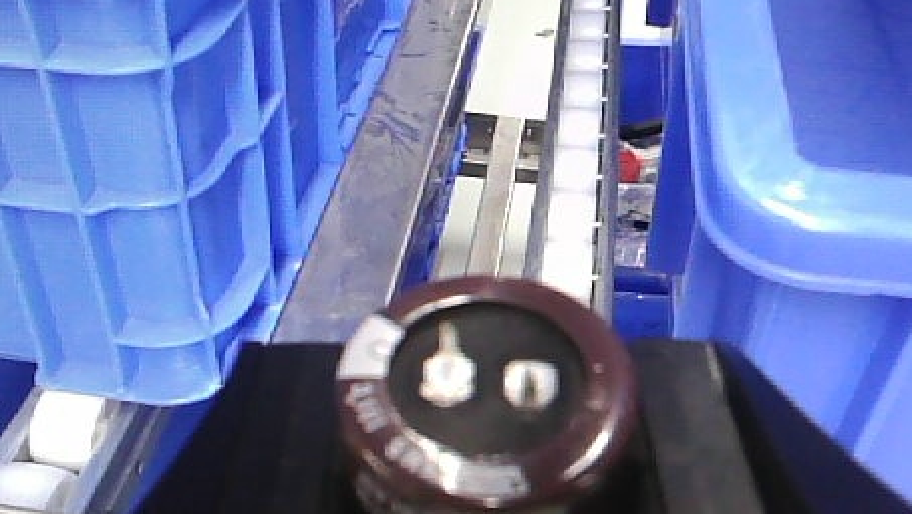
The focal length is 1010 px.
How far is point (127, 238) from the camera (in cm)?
30.4
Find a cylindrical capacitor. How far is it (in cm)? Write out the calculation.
Location: (486, 392)
Endpoints: (353, 468), (619, 468)
Size in pixels = 619 - 353 = 266 px
Actual size ≈ 2.3 cm
Distance = focal length · actual size / size in pixels = 1010 · 2.3 / 266 = 8.7 cm
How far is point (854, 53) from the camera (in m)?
0.562
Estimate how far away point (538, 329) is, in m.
0.101
